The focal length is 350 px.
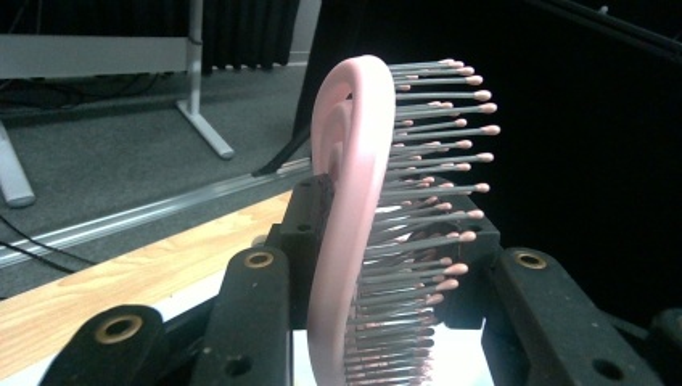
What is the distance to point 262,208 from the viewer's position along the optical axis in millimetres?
569

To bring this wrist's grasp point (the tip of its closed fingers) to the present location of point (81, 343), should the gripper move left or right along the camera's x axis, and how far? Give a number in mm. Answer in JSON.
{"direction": "left", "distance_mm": 49}

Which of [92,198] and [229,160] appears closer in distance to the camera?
[92,198]

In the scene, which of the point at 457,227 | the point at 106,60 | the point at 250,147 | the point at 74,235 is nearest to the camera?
the point at 457,227

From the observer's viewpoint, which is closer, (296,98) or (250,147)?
(250,147)

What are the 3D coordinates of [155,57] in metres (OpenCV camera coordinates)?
(-0.803, -0.590, 1.499)

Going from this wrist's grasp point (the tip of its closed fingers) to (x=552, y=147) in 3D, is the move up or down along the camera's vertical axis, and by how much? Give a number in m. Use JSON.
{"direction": "up", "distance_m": 0.105}

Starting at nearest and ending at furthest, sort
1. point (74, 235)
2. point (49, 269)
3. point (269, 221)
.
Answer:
1. point (269, 221)
2. point (49, 269)
3. point (74, 235)

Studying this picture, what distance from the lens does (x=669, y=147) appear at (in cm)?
60.6

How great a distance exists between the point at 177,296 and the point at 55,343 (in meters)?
0.114

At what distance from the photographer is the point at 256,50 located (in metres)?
2.336

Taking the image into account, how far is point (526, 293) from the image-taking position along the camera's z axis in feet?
0.205

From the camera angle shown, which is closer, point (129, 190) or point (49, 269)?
point (49, 269)

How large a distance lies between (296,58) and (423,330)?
110.72 inches

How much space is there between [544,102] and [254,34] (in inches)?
78.40

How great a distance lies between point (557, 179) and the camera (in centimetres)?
73.8

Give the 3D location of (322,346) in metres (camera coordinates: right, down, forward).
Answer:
(-0.004, 0.031, 0.069)

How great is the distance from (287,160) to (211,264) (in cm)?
116.3

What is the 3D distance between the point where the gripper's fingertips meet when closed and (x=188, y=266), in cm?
40.5

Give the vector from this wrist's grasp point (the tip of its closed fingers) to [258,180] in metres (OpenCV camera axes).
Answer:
(-0.376, -0.063, 1.433)

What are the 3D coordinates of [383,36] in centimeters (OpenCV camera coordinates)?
(13.2, -48.7, 107.7)

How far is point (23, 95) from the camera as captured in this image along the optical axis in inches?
60.42

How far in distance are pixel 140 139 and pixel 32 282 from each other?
2.461 ft

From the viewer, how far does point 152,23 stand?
1644 mm

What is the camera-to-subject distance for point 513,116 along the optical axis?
778 mm

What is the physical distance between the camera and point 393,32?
1.031 metres

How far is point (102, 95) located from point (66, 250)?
0.971 meters
